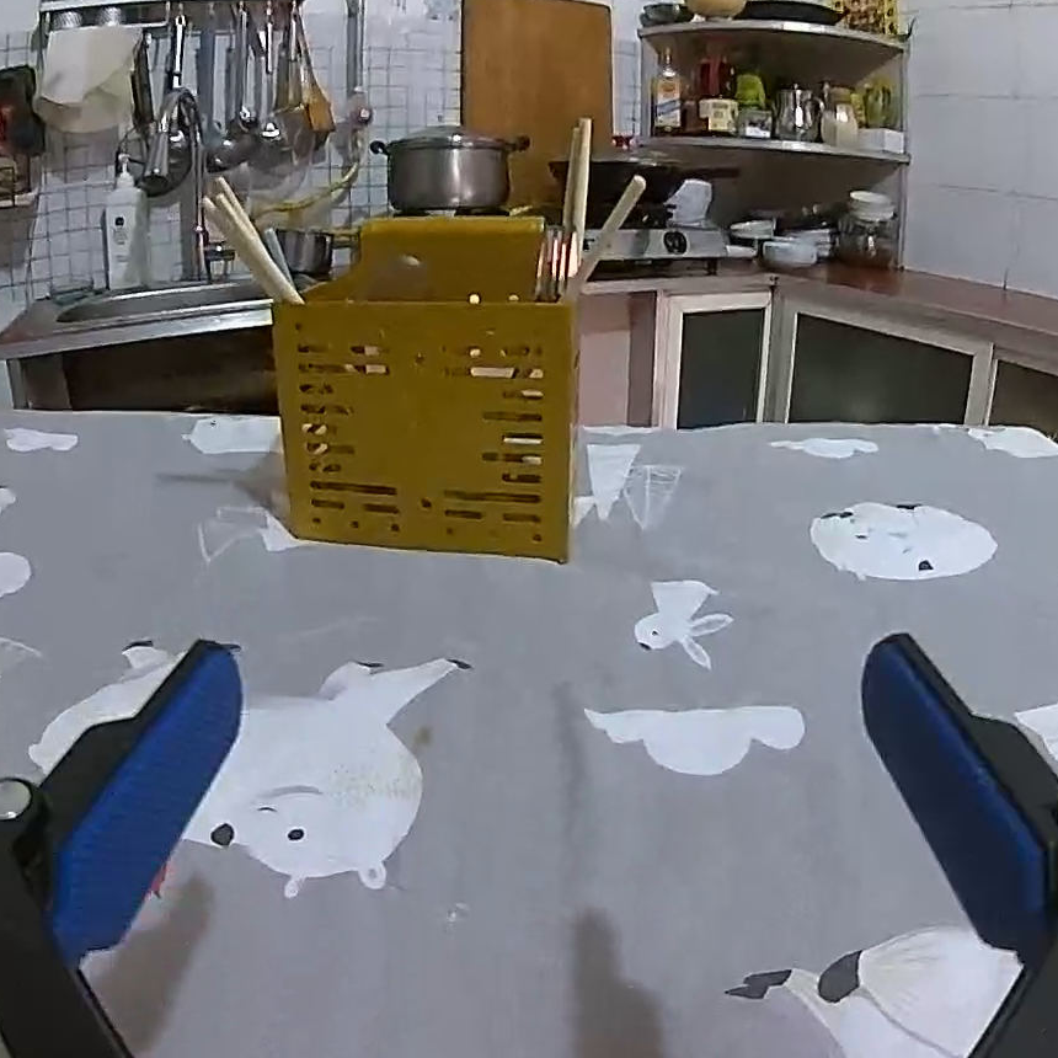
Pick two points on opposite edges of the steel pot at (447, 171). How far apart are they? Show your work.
Actual size ≈ 23.7 cm
Opposite edges: (387, 171), (509, 169)
Size in pixels = sqrt((509 - 387)^2 + (171 - 169)^2) = 122 px
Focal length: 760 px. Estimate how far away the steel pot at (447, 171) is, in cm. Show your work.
Distance from the camera = focal length * actual size / size in pixels = 760 * 23.7 / 122 = 147.6 cm
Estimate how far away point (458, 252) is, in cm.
41.6
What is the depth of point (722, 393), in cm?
161.5
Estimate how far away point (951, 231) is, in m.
1.751
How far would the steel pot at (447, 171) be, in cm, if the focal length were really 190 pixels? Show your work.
Distance from the camera = focal length * actual size / size in pixels = 190 * 23.7 / 122 = 36.9 cm
